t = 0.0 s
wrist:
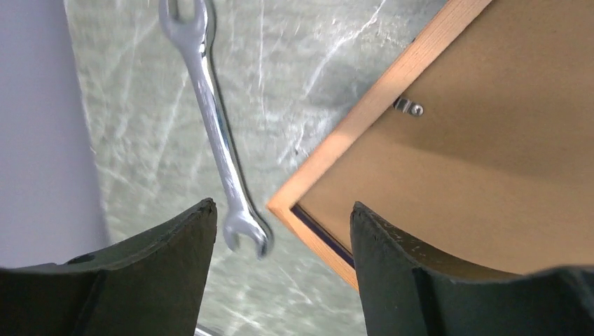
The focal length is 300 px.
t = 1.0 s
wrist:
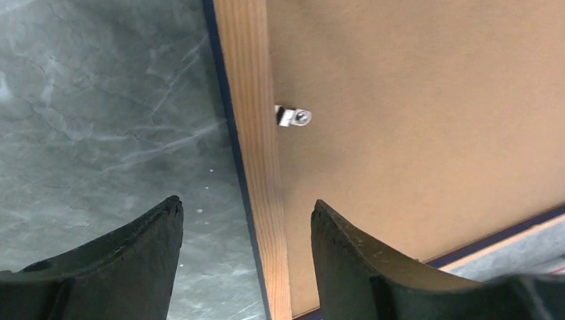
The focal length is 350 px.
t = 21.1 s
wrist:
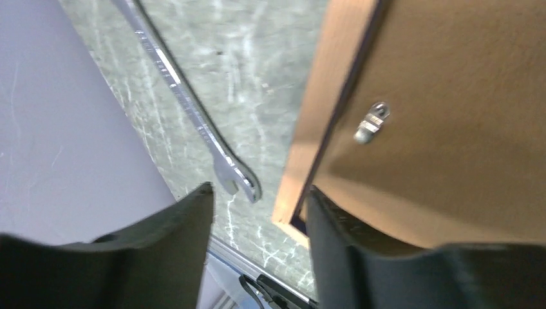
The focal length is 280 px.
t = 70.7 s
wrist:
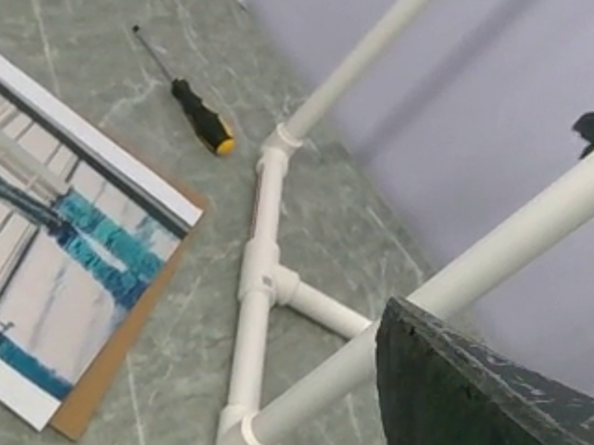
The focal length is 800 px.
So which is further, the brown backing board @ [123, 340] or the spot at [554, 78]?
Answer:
spot at [554, 78]
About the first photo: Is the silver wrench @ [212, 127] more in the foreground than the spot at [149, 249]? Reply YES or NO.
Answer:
NO
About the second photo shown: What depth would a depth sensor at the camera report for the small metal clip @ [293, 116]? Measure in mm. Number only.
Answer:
140
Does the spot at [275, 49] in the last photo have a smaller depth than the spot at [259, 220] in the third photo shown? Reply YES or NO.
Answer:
NO
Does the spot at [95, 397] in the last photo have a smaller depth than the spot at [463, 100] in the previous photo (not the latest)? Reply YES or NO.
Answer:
NO
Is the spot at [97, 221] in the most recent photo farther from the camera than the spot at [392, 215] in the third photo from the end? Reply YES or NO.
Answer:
YES
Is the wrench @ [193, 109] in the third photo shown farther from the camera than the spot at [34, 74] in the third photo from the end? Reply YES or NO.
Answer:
YES
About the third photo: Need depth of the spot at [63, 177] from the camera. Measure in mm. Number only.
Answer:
331
